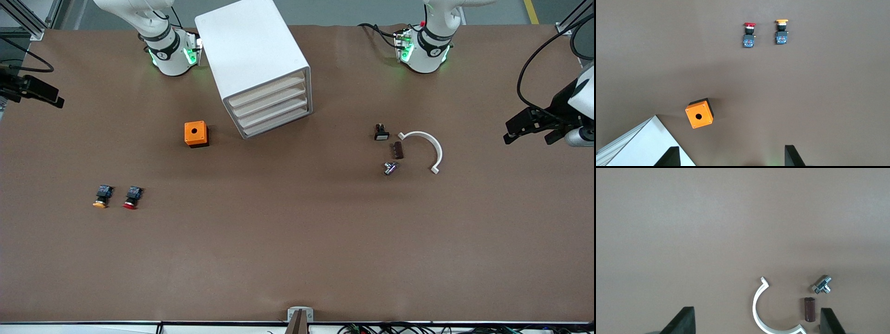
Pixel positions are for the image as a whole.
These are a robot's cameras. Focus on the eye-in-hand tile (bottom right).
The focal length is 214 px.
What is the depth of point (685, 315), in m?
0.137
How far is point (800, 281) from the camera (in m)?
0.602
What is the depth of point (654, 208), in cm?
57.5
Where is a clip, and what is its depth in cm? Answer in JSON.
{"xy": [763, 325], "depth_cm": 59.3}
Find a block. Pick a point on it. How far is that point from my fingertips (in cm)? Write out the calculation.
Where the fingertips would meet: pixel (757, 319), depth ≈ 16.4 cm
Block: pixel (810, 309), depth ≈ 58.1 cm
Forward = object depth - fingertip depth = 58.1 - 16.4 = 41.7 cm
Right of the fingertips ≈ 11.9 cm
Down from the fingertips ≈ 13.0 cm
Straight-line distance = √(forward² + right² + down²) = √(41.7² + 11.9² + 13.0²) = 45.3 cm
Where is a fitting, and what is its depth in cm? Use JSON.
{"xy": [822, 285], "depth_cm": 58.6}
